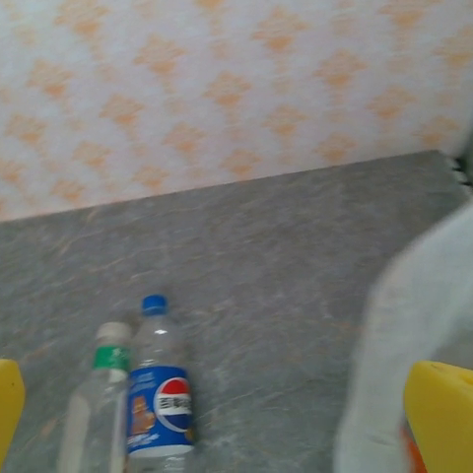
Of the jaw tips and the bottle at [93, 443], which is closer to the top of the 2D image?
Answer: The jaw tips.
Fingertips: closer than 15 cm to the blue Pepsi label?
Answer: No.
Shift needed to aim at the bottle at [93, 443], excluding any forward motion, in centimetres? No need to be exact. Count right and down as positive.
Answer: -12, 28
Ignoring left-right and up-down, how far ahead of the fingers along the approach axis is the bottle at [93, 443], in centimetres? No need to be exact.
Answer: 18
